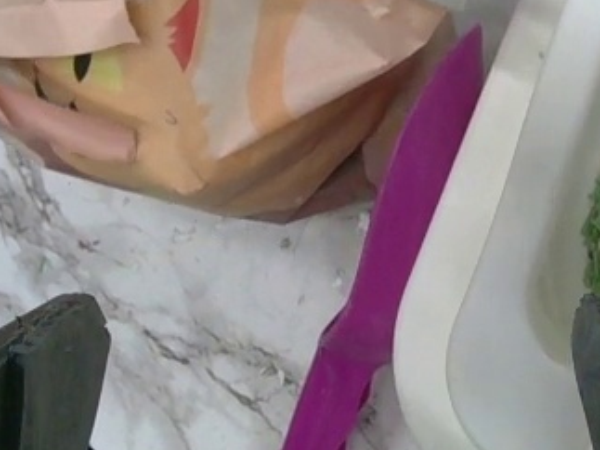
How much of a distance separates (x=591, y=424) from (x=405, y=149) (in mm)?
120

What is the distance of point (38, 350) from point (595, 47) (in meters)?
0.123

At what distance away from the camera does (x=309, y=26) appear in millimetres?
229

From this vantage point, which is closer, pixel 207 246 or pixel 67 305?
pixel 67 305

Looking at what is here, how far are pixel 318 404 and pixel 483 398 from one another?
0.099 meters

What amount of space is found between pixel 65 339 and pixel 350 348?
6.04 inches

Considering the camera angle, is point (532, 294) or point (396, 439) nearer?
point (532, 294)

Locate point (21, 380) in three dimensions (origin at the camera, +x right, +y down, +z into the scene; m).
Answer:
(-0.039, 0.022, 0.117)

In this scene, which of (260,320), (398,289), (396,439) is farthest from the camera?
(260,320)

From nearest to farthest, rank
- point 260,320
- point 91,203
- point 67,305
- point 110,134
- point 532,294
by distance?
point 67,305 < point 532,294 < point 110,134 < point 260,320 < point 91,203

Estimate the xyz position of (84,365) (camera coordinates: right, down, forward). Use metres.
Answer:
(-0.036, 0.024, 0.142)

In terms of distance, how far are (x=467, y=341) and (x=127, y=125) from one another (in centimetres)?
13.5

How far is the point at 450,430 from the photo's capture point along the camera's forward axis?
0.225 meters

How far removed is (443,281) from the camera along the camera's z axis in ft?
0.746

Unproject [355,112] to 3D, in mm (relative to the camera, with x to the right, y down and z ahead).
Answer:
(18, -36, 259)

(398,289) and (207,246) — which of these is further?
(207,246)

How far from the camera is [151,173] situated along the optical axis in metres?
0.273

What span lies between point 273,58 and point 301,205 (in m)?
0.093

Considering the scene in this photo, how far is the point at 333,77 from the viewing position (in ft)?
0.745

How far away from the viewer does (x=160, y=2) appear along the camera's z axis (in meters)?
0.254

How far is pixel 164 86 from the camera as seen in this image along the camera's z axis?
0.264 m

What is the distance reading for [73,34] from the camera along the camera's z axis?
257 millimetres

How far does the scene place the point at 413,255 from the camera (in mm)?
243
